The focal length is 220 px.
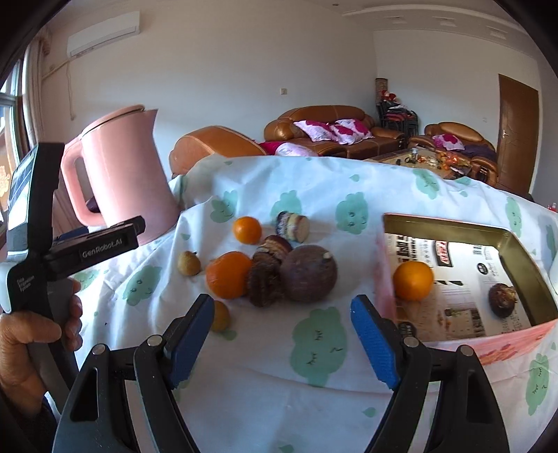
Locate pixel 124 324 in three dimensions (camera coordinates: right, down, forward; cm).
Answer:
(-15.9, 8.5, 16.1)

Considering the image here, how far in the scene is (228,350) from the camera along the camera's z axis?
148mm

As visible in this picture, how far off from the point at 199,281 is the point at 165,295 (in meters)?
0.040

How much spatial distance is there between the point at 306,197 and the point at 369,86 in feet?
14.496

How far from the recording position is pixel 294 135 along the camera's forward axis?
87.63 inches

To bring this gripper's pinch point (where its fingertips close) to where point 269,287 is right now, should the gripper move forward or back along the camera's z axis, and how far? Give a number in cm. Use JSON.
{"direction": "forward", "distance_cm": 3.9}

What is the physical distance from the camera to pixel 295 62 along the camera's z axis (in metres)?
2.188

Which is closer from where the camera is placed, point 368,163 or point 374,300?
point 374,300

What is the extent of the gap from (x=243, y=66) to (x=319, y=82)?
1277 millimetres

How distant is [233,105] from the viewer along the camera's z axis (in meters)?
2.053

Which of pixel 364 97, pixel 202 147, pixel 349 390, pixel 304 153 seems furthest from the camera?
pixel 364 97

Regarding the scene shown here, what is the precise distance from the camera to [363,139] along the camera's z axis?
2473mm

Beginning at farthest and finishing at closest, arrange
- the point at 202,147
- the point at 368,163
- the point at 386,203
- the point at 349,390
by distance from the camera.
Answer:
the point at 202,147
the point at 368,163
the point at 386,203
the point at 349,390

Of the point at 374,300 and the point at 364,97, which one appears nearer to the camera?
the point at 374,300

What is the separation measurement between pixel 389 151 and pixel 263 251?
3105 mm

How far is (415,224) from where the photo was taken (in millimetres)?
202

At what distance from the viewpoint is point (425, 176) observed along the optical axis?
254 millimetres

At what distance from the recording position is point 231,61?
1.749 metres

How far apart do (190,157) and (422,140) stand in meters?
3.217

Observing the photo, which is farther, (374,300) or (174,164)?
(174,164)

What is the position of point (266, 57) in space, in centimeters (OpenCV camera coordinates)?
(-19.3, -227.7, 193.8)

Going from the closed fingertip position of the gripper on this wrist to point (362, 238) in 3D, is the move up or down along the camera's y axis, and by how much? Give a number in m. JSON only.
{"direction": "up", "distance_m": 0.039}

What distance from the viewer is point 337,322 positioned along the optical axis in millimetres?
162

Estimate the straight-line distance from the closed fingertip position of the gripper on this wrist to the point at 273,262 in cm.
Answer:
5.8

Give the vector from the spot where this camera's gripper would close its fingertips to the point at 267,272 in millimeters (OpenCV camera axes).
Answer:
(-12, -11, 40)

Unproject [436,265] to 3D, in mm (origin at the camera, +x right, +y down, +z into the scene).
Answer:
(172, 28, 192)

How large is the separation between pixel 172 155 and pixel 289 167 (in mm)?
1685
